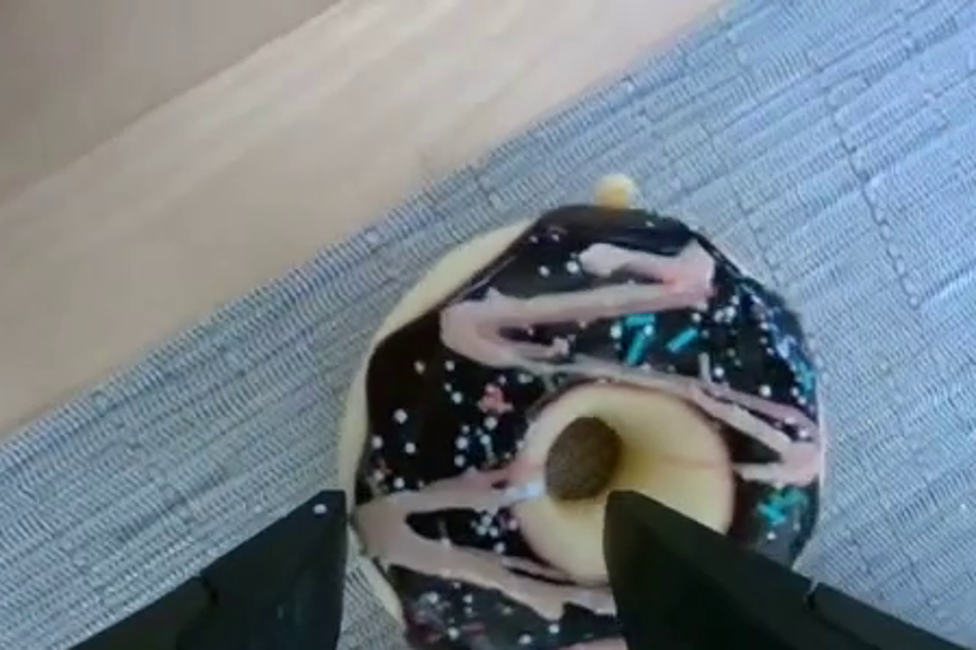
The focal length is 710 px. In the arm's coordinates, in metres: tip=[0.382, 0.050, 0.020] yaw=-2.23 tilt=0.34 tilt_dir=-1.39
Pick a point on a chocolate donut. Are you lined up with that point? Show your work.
Chocolate donut: pixel (581, 444)
Where the gripper would land: (455, 520)
Error right in the image ≈ 0.023 m
Error up in the image ≈ 0.011 m
Image right, in the arm's axes = (cos(yaw), sin(yaw)) = (cos(-2.23), sin(-2.23)) = (-0.612, -0.790)
Image up, in the arm's axes = (-sin(yaw), cos(yaw)) = (0.790, -0.612)
Move = error right × image right + error up × image up = 0.023 × (-0.612, -0.790) + 0.011 × (0.790, -0.612) = (-0.005, -0.025) m
Target = tip + move = (0.382, 0.050) + (-0.005, -0.025) = (0.377, 0.025) m
Distance to move = √((-0.005)² + (-0.025)²) = 0.025 m
Lined up (within 0.02 m)? 0.025 ≥ 0.02, so no
